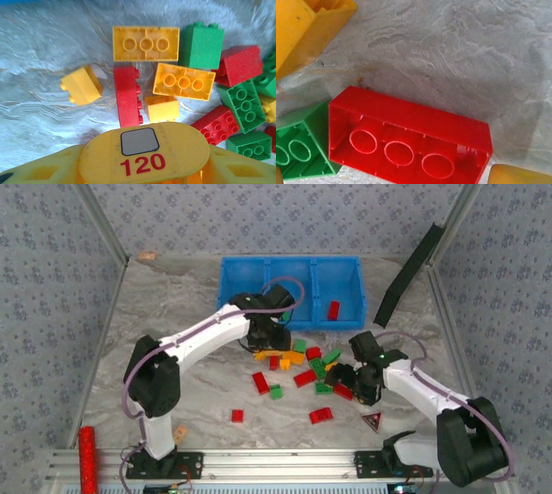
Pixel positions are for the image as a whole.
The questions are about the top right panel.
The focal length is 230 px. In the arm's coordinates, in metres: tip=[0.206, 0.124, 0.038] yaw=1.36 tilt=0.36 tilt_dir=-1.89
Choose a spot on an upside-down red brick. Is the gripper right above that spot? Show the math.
Upside-down red brick: pixel (409, 146)
Spot straight below the gripper: (391, 166)
Gap right in the image: about 0.007 m
Gap up in the image: about 0.014 m
Image right, in the arm's axes = (cos(yaw), sin(yaw)) = (cos(1.36), sin(1.36)) = (0.209, 0.978)
Image up, in the arm's axes = (-sin(yaw), cos(yaw)) = (-0.978, 0.209)
Move = gap right * image right + gap up * image up = 0.007 * (0.209, 0.978) + 0.014 * (-0.978, 0.209) = (-0.012, 0.010) m
Goal = tip + move = (0.206, 0.124) + (-0.012, 0.010) = (0.194, 0.134) m
Length of the move = sqrt((-0.012)^2 + 0.010^2) = 0.016 m
Lined up (within 0.02 m)? 0.016 < 0.02, so yes
